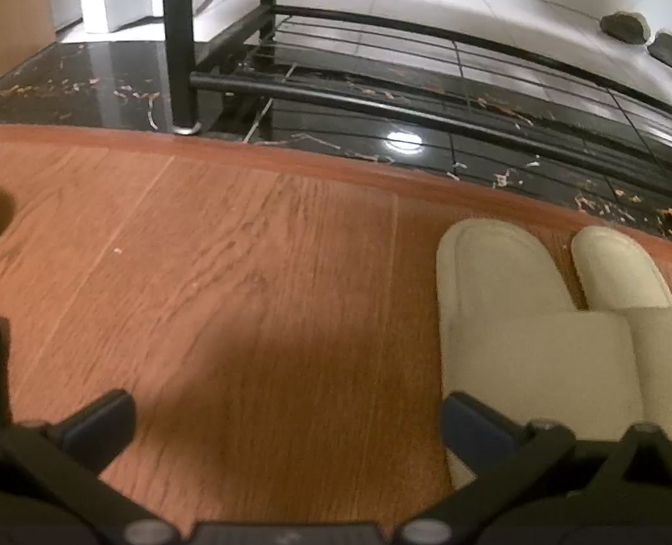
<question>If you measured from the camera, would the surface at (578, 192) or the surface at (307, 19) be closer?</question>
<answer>surface at (578, 192)</answer>
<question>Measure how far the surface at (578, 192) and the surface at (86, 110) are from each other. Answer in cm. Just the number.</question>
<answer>53</answer>
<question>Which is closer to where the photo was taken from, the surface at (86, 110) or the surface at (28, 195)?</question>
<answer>surface at (28, 195)</answer>
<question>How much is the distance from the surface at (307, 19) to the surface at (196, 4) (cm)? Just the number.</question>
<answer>21</answer>
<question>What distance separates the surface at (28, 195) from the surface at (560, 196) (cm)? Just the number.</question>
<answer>49</answer>
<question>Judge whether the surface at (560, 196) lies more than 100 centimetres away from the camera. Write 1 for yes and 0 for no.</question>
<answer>0</answer>
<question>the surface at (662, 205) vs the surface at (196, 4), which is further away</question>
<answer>surface at (196, 4)</answer>
